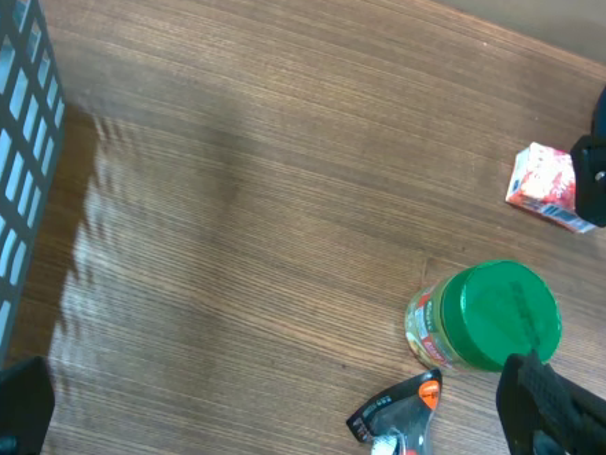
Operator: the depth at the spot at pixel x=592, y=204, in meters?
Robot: Around 0.279 m
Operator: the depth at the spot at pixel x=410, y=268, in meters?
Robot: Around 0.364 m
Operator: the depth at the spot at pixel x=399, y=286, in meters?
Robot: Around 0.357 m
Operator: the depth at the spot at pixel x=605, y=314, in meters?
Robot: Around 0.386 m
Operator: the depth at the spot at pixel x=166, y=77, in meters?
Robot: Around 0.379 m
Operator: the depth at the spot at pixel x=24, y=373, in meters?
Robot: Around 0.083 m
